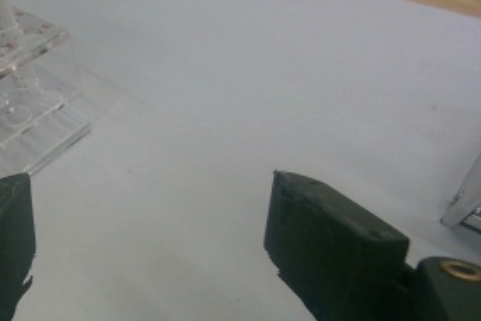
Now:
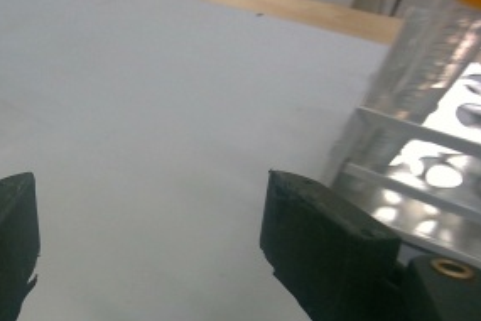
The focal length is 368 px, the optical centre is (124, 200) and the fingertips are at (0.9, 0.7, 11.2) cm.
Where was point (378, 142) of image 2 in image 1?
out of view
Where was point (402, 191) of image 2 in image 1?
out of view
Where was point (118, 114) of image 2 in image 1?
[224, 99]
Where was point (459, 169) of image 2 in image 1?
out of view
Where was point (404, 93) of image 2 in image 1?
out of view
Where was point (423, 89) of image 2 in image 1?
out of view
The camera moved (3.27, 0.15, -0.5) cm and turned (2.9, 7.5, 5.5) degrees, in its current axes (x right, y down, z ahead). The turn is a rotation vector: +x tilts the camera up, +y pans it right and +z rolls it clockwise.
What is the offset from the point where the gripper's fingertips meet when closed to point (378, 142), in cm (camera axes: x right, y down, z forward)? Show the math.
In image 1: out of view, so can't triangulate
Estimated depth: about 15.7 cm
Right of the camera: about 11.0 cm
Down from the camera: about -2.5 cm
From the fingertips = (right, down, depth) - fingertips = (11.0, -2.5, 15.7) - (0.9, 0.7, 11.2) = (10.1, -3.2, 4.5) cm
Would closing now pinch that exact spot? no
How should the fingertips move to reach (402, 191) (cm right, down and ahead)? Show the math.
In image 1: out of view, so can't triangulate
Estimated depth: about 16.4 cm
Right of the camera = (x - centre x) * depth / focal length = (402 - 124) * 16.4 / 368 = 12.4 cm
Down from the camera = (y - centre y) * depth / focal length = (191 - 200) * 16.4 / 368 = -0.4 cm
From the fingertips = (right, down, depth) - fingertips = (12.4, -0.4, 16.4) - (0.9, 0.7, 11.2) = (11.5, -1.1, 5.2) cm
Would closing now pinch that exact spot? no
